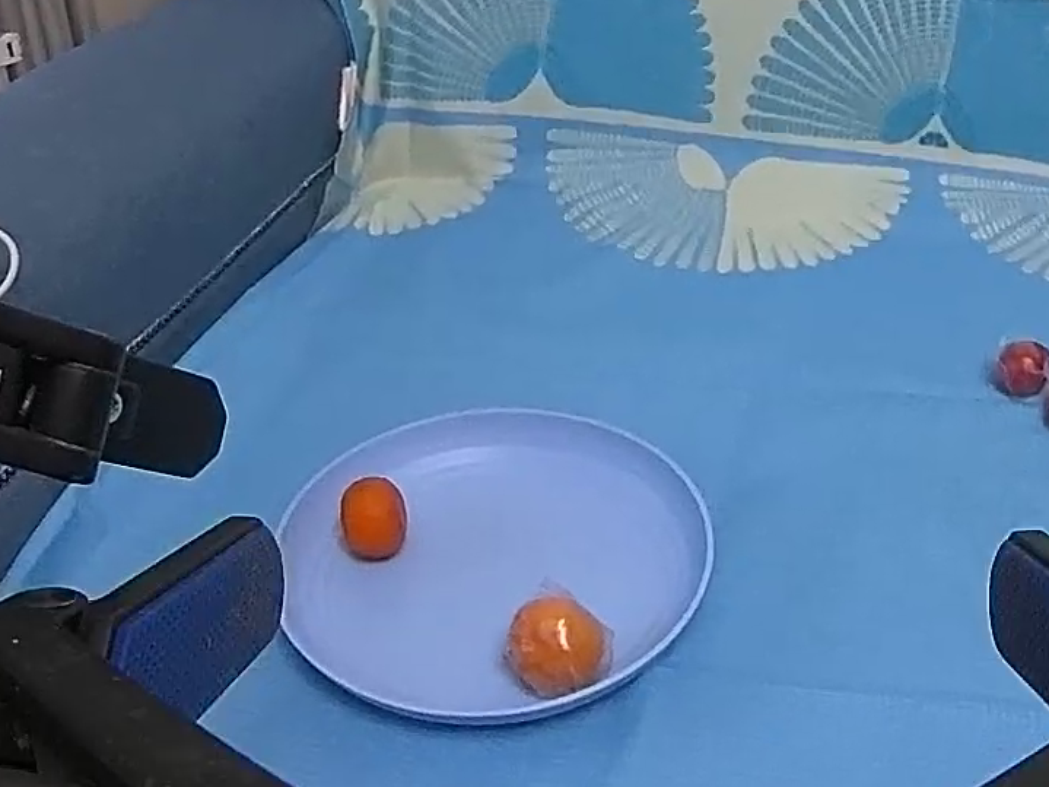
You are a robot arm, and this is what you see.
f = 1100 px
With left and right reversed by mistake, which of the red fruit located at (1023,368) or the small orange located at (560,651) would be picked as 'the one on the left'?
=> the red fruit
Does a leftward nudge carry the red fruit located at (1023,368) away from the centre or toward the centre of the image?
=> toward the centre
